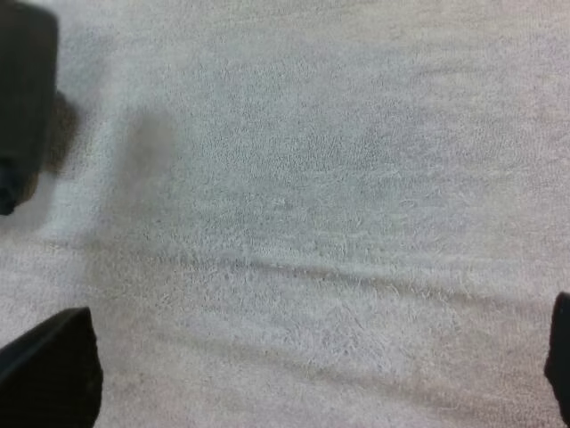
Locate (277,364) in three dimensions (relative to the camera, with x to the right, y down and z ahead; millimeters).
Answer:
(-10, 106, 404)

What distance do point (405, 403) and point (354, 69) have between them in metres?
0.278

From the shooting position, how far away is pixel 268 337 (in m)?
0.415

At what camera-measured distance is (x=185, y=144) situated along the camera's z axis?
518 millimetres

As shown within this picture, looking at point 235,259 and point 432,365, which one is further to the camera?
point 235,259

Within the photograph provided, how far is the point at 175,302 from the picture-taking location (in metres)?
0.459

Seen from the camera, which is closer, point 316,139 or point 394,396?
point 394,396

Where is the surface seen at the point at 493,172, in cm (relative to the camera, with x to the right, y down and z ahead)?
(14.6, -3.6, 39.3)

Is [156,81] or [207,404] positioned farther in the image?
[156,81]

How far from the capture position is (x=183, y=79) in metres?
0.549

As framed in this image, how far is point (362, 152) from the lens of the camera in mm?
441

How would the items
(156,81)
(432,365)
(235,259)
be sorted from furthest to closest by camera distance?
(156,81), (235,259), (432,365)

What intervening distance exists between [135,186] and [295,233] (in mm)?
180

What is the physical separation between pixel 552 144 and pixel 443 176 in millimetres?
76

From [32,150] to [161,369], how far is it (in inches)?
10.43

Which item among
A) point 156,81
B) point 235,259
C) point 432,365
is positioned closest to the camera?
point 432,365

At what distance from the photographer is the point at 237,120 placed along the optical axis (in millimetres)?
504

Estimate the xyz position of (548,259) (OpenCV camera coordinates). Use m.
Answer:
(0.168, 0.024, 0.359)

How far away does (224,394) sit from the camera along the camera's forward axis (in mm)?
412

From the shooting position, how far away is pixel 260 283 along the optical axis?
17.09 inches

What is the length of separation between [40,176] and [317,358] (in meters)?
0.370

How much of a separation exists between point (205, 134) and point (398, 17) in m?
0.202

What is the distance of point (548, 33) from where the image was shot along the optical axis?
414 millimetres
